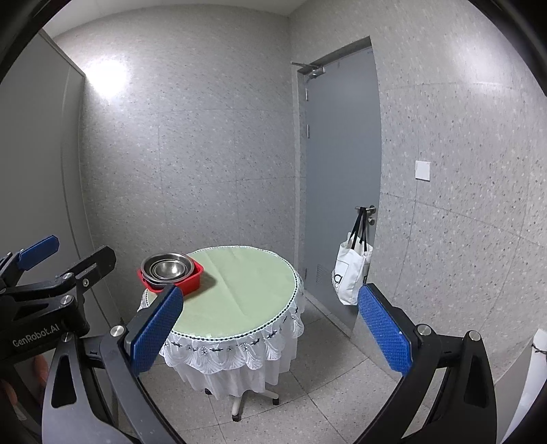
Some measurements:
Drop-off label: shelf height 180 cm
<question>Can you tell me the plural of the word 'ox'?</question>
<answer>Oxen</answer>
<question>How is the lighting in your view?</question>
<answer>The scene is well lit, with a bright reflection on the upper left part of the wall.</answer>
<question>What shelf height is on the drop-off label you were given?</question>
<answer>180 cm</answer>
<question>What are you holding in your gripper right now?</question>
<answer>Nothing</answer>
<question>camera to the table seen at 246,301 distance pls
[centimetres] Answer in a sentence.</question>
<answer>From the viewpoint of this photo, the table seen at 246,301 is 67.3 centimetres away.</answer>
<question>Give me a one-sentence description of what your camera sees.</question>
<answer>A room with grey speckled walls has a round table with a lacy white cover, a red container with metal bowls on it, and a white bag hanging from the handle of a grey door.</answer>
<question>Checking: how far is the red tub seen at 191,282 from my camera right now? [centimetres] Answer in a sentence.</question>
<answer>The red tub seen at 191,282 has a depth from the camera of 68.7 centimetres.</answer>
